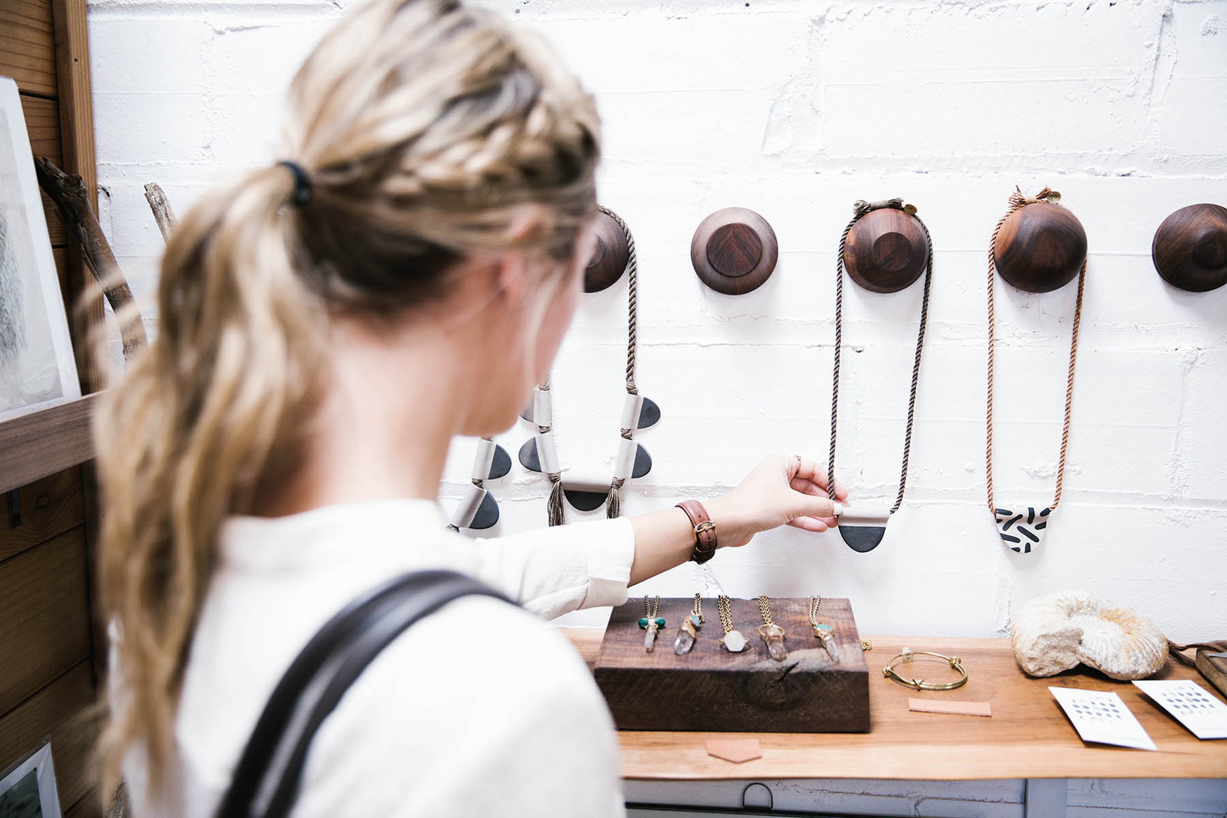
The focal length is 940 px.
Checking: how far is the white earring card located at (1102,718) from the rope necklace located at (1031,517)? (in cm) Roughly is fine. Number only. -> 22
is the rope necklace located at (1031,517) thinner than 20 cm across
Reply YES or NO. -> YES
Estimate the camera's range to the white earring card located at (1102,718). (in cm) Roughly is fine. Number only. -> 81
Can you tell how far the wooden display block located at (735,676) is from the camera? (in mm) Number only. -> 820
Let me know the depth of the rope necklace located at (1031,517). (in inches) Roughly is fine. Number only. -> 38
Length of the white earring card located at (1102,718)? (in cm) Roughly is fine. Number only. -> 10
